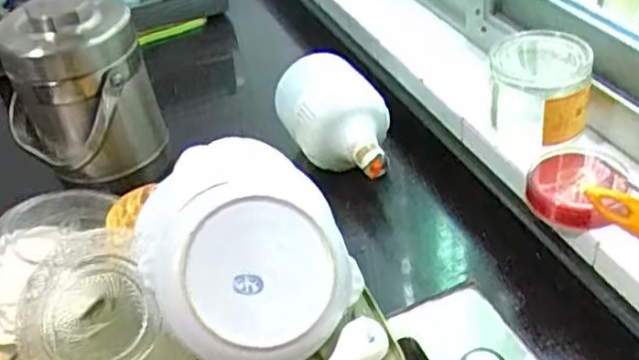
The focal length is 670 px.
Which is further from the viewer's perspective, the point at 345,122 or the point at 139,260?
the point at 345,122

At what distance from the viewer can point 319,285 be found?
0.540m

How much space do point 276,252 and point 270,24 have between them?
0.728 meters

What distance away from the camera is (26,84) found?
71.0 centimetres

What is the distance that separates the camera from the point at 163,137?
744mm

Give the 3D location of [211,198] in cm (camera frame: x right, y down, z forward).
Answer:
(-8.9, 1.5, 55.3)

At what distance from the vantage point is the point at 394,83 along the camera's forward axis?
0.740m

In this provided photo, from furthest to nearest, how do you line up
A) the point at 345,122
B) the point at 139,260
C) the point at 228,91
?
the point at 228,91, the point at 345,122, the point at 139,260

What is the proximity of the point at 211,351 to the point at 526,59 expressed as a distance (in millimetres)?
352

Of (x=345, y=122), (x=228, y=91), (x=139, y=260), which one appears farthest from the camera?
(x=228, y=91)

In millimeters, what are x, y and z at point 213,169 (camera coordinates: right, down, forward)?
(-92, -9, 587)

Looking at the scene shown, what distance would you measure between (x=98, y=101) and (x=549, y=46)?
0.448m

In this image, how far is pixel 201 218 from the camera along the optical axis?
0.538 m

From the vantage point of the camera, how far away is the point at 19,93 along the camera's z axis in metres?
0.727

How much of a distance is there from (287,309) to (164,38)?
710 mm

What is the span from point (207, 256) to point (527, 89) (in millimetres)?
298

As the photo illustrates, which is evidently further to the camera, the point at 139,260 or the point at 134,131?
the point at 134,131

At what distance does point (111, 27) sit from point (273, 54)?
1.896 ft

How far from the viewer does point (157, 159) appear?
0.759 m

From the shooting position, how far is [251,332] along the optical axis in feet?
1.705

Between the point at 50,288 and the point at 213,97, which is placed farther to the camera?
the point at 213,97

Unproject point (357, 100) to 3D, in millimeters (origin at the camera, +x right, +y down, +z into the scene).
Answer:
(41, -85, 719)

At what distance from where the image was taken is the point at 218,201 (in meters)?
0.549
